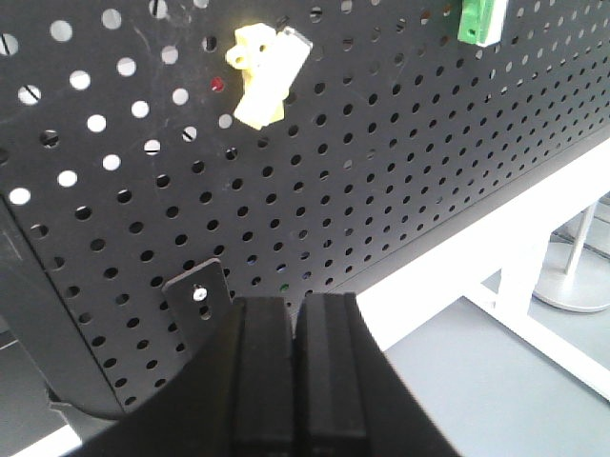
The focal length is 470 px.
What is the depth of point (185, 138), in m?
0.190
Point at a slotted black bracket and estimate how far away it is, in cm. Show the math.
Location: (197, 316)
Edges: (174, 319), (228, 295)
Size in pixels = √((228 - 174)² + (319 - 295)²) = 59 px
Physical size ≈ 2.9 cm
Depth = focal length × physical size / size in pixels = 470 × 2.9 / 59 = 23.1 cm
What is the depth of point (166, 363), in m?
0.242
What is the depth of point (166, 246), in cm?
20.9
